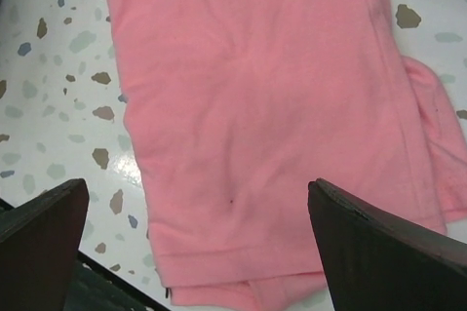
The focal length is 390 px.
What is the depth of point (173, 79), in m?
0.30
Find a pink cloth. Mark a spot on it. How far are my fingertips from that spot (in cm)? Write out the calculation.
Where the fingertips would meet: at (195, 186), depth ≈ 14.9 cm
Pink cloth: at (267, 81), depth ≈ 28.0 cm
Ahead = object depth - fingertip depth = 28.0 - 14.9 = 13.1 cm
Right of the fingertips ≈ 5.1 cm
Down from the fingertips ≈ -6.1 cm
Total distance = sqrt(ahead^2 + right^2 + down^2) = sqrt(13.1^2 + 5.1^2 + (-6.1)^2) = 15.3 cm
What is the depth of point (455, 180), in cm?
24.6
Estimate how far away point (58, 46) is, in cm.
35.0
